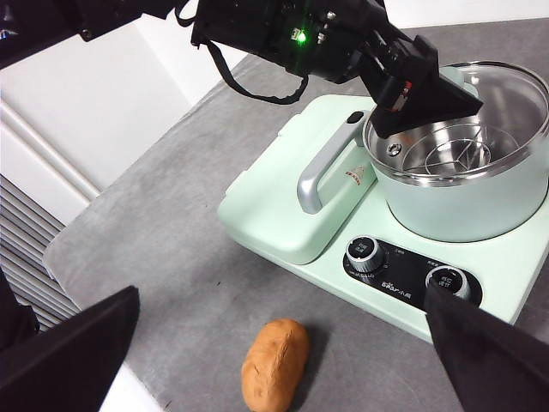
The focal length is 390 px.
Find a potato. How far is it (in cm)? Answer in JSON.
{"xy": [275, 360], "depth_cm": 37.5}
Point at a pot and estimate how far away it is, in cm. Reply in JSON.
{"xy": [466, 179], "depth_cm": 30.7}
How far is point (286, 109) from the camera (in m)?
0.786
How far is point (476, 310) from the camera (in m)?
0.102
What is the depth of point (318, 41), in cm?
28.8
